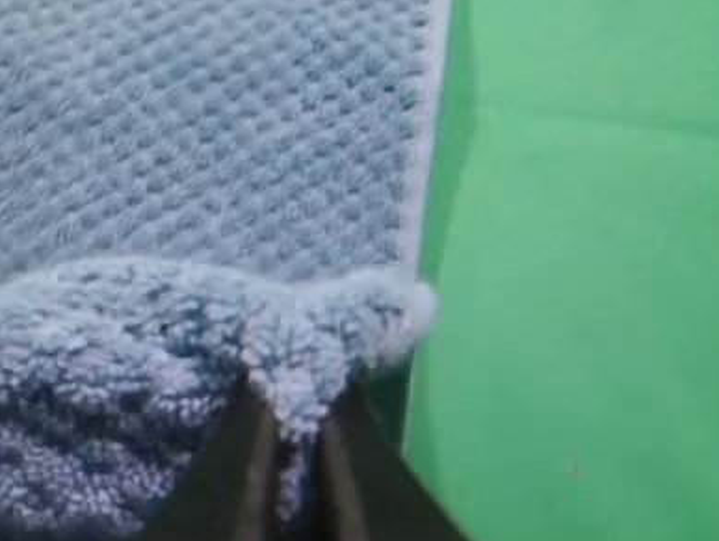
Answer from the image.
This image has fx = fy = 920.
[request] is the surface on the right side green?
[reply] Yes, it's green.
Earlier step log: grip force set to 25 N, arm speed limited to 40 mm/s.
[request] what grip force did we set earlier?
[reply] The grip force was set to 25 N.
[request] I need the actual distance from the spot at pixel column 554, row 320 to the spot at pixel column 43, row 157, not the on-screen one.
[reply] 15.8 cm
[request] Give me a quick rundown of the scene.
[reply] Dark gripper fingers at the bottom are at a bunched-up, fluffy blue-grey cloth. Behind it lies a flat blue-grey fabric with a bumpy texture and a pale edge. The right side is a plain green surface with a faint crease.
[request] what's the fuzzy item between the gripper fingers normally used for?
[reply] Drying or wiping things.
[request] Distance from the towel at column 73, row 92 to the spot at pixel column 186, row 97?
[reply] 3.4 cm
